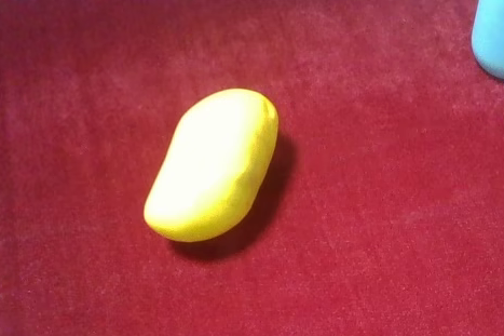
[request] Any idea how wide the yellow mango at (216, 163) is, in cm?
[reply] around 6.2 cm
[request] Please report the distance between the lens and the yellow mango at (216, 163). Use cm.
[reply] around 40.5 cm
